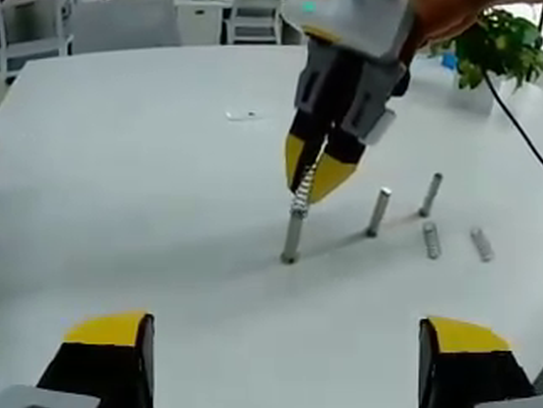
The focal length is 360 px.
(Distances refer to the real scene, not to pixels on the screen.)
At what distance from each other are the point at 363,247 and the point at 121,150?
354mm

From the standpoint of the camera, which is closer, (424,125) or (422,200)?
(422,200)

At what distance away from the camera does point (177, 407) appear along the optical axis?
0.692ft

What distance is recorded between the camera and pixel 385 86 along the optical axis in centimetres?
22.8

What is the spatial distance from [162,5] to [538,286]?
145.7cm

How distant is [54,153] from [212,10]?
2.702 meters

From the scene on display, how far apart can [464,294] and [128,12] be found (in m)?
1.353

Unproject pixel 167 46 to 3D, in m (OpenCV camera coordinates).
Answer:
(-0.424, -0.614, 1.267)

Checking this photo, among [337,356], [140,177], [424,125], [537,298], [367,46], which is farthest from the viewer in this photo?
[424,125]

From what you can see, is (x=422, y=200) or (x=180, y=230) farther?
(x=422, y=200)

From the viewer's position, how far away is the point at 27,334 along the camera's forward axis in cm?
22.7

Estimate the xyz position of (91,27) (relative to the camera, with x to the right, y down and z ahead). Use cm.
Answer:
(-65.4, -60.1, 103.1)

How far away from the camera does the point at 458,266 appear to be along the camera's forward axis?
34.9 cm

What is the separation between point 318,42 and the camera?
25.6 cm

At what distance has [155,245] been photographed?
0.338 meters

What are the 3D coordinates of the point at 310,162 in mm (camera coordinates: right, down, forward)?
(32, -34, 289)

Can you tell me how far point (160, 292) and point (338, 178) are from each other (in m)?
0.178

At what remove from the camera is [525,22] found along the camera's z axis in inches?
25.04

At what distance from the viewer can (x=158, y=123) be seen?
1.849 feet

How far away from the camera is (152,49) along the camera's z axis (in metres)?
1.001

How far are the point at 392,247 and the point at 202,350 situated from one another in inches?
8.93

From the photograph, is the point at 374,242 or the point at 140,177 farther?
the point at 140,177

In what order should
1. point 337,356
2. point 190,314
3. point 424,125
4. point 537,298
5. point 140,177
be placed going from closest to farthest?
point 337,356 → point 190,314 → point 537,298 → point 140,177 → point 424,125
